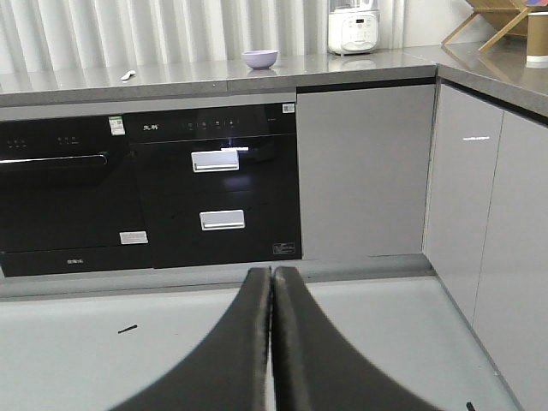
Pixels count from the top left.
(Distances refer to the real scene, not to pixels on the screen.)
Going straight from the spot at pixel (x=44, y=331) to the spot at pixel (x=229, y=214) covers 0.78m.
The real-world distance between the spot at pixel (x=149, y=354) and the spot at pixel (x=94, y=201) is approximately 0.57m.
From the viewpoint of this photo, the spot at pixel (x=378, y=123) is 1.44m away.
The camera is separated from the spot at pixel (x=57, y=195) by 1.53m.
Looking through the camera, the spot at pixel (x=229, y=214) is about 1.58m away.
